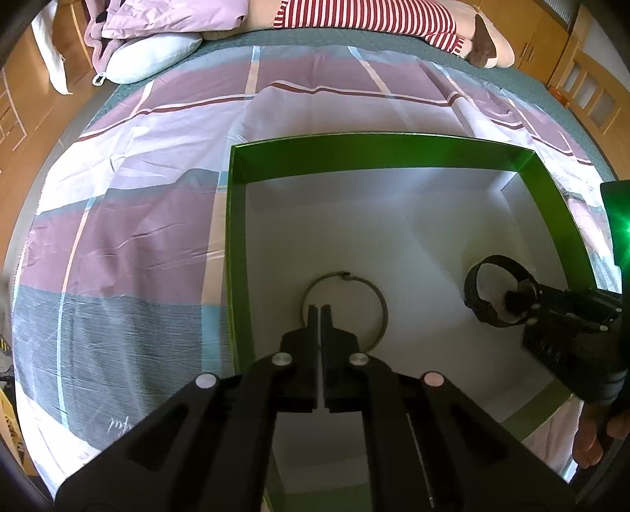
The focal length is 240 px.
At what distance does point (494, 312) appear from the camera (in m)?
0.15

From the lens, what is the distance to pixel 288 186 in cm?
16.8

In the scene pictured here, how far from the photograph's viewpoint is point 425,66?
34.3 cm

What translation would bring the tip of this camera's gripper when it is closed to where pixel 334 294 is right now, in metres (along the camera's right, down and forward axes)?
(0.013, -0.005, 0.034)

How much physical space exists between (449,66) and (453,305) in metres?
0.57

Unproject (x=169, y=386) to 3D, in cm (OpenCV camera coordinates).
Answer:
(-10.5, 9.8, 13.1)

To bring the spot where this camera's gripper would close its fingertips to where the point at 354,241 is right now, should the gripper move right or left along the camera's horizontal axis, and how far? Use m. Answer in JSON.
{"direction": "right", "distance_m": 0.030}

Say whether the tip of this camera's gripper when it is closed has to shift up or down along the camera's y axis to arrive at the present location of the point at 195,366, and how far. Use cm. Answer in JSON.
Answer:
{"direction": "down", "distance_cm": 4.7}

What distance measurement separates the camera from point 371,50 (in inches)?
14.28

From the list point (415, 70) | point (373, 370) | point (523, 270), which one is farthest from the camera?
point (415, 70)

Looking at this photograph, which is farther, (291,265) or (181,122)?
(181,122)

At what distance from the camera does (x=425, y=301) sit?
6.45 inches

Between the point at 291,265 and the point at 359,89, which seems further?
the point at 359,89

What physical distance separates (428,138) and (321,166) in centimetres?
7.8

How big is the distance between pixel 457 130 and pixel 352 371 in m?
0.33

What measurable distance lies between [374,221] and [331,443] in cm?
16.8

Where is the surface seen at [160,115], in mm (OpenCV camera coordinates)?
(-220, -192, 254)

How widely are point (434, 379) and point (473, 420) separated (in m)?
0.02

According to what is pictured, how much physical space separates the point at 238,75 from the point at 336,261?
343 millimetres

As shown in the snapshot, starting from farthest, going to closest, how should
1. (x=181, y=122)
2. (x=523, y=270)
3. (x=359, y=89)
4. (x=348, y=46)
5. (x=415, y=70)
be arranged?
(x=348, y=46)
(x=415, y=70)
(x=359, y=89)
(x=181, y=122)
(x=523, y=270)

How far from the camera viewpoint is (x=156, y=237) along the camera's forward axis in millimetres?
176

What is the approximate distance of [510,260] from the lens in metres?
0.17

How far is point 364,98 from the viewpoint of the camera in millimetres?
274

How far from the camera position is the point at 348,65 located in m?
0.32

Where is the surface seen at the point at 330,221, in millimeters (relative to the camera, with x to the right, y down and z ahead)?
(12, -22, 186)

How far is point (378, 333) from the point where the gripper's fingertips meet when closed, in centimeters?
5.4
